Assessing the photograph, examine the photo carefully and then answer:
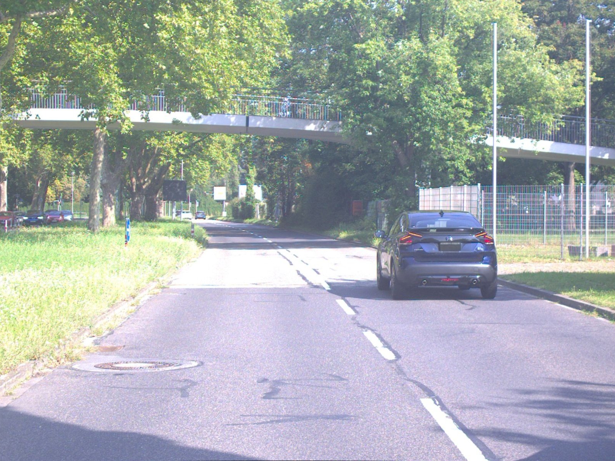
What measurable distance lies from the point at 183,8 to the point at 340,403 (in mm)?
23032

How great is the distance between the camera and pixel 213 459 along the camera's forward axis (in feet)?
26.1

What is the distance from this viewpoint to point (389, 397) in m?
10.7

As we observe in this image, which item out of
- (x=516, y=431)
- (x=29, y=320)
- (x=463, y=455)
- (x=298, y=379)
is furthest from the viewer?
(x=29, y=320)

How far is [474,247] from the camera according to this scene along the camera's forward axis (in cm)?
2165

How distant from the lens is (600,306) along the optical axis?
64.9 ft

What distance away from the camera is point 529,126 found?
54503mm

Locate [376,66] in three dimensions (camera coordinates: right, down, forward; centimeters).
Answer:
(273, -647, 5235)

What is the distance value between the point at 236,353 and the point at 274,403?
3.71 m

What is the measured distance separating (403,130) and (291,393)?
1650 inches

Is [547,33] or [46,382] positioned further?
[547,33]

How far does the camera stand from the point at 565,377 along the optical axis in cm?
1196

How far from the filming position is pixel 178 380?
11.7 m

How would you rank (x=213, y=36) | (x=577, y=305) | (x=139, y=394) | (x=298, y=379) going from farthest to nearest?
1. (x=213, y=36)
2. (x=577, y=305)
3. (x=298, y=379)
4. (x=139, y=394)

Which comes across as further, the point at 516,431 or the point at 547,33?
the point at 547,33

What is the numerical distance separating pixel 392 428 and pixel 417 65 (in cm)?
4015

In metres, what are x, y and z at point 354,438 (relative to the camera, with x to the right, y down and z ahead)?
(0.32, 1.39, 8.85)

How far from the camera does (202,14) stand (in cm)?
3460

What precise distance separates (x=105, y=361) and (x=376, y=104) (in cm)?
3962

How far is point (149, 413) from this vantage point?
9776 millimetres

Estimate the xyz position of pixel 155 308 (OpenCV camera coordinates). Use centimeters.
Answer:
(-232, 118, 2003)

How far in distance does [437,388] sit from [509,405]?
122 cm

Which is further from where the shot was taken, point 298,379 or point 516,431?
point 298,379
